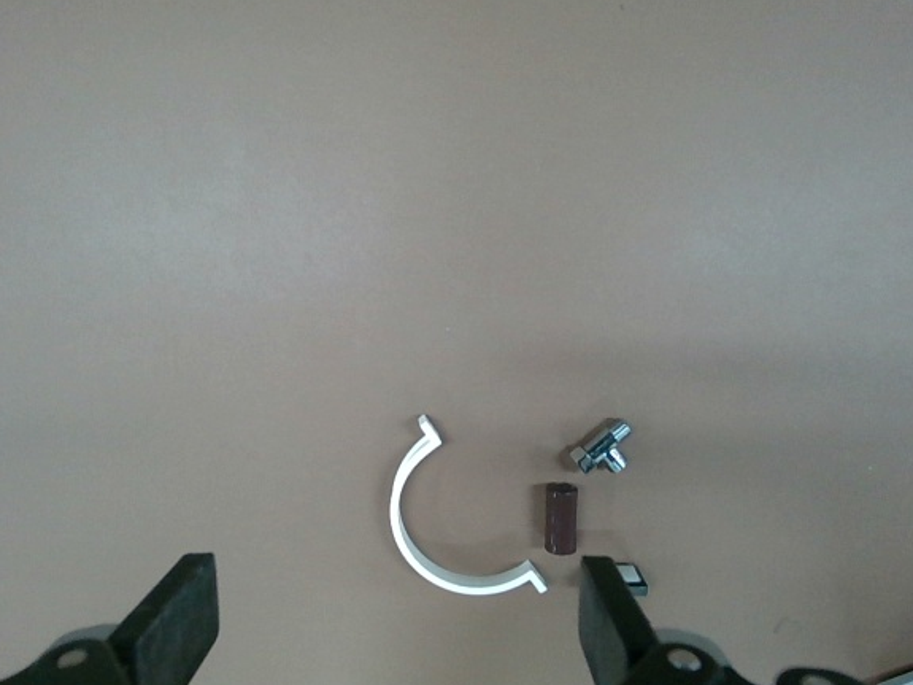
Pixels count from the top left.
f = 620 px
Prompt: What distance is the white curved clip from the camera at in inches?
Response: 22.8

Prompt: Which side of the fingers is the white curved clip on, and how far over in inches? Positive means right.
Response: 1.2

